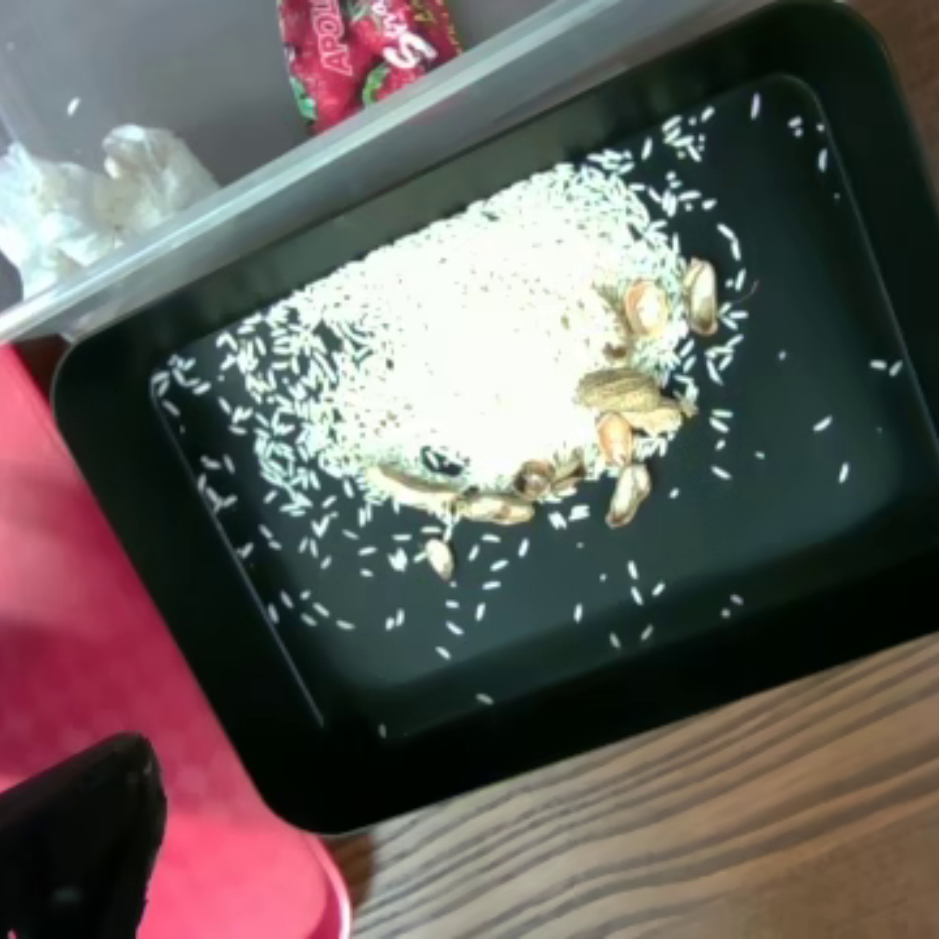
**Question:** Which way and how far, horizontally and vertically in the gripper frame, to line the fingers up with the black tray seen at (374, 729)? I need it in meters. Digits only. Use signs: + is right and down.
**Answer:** -0.07, 0.15

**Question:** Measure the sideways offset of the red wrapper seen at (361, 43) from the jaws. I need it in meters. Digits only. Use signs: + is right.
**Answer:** -0.06

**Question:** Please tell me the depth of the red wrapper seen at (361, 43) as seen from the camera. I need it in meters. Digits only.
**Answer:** 0.26

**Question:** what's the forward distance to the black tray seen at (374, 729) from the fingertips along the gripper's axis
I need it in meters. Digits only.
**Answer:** 0.18

